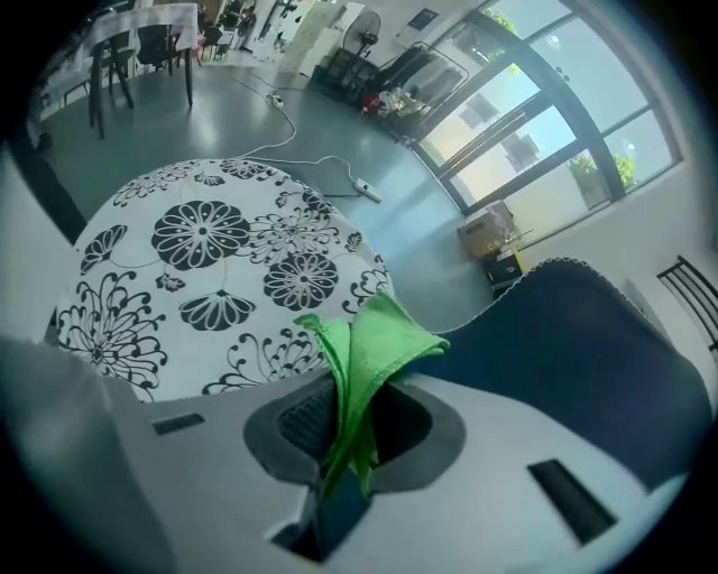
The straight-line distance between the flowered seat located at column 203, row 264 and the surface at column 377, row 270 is twenty centimetres.
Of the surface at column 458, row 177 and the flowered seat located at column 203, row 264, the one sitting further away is the surface at column 458, row 177.
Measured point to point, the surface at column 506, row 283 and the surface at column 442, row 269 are one hundred sixty-three centimetres apart.
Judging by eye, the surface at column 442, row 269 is one hundred thirty-two centimetres from the camera.
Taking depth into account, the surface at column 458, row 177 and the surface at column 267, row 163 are two hundred eighty centimetres apart.
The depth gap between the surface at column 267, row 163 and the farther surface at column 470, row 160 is one hundred twenty-five centimetres.
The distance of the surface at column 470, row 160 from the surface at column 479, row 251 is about one hundred forty-nine centimetres.
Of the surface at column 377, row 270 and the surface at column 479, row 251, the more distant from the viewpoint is the surface at column 479, row 251.
